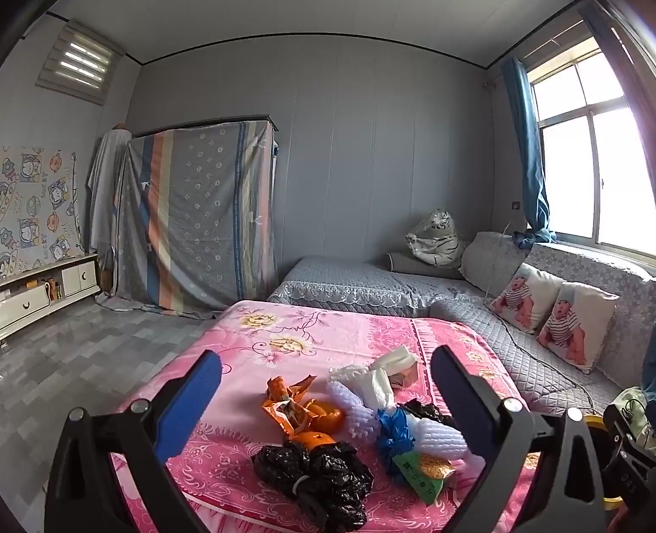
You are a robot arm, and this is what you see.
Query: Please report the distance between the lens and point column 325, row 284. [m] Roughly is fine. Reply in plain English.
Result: The estimated depth of point column 325, row 284 from the camera is 1.6 m.
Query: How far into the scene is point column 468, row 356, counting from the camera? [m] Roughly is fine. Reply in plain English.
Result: The image puts point column 468, row 356 at a depth of 0.5 m.
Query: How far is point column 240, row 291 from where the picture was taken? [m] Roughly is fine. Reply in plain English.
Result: Point column 240, row 291 appears at a camera distance of 2.0 m.
